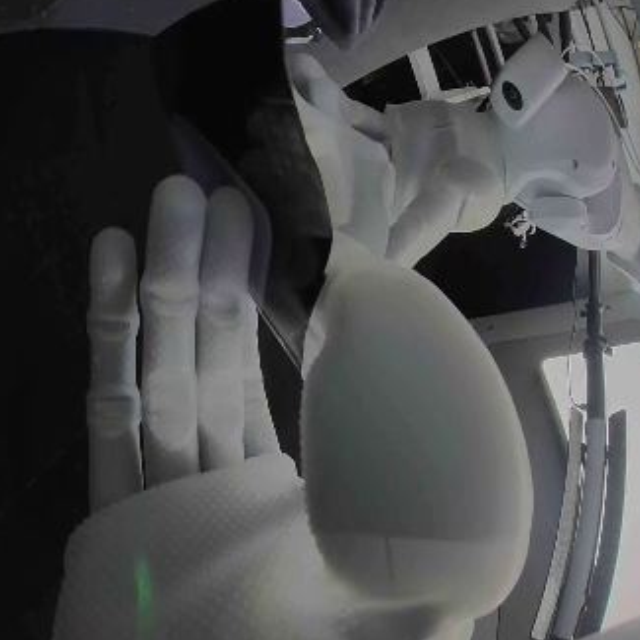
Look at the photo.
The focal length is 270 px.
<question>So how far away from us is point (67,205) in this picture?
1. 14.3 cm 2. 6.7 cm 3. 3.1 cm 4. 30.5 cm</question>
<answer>4</answer>
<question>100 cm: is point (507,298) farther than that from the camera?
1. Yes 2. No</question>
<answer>1</answer>
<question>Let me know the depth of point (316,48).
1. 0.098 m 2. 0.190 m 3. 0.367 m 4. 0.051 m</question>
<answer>3</answer>
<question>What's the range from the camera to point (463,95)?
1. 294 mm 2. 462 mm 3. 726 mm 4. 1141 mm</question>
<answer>4</answer>
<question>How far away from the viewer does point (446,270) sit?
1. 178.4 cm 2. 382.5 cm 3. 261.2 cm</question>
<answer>3</answer>
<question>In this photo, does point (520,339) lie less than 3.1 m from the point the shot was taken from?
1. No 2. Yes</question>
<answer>2</answer>
